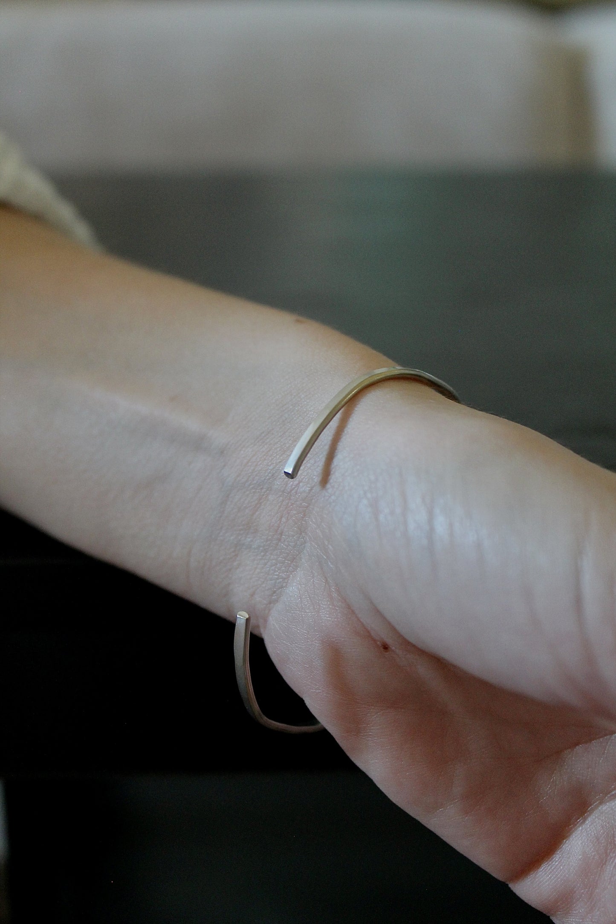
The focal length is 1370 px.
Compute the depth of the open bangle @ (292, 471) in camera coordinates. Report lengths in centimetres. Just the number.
21.4
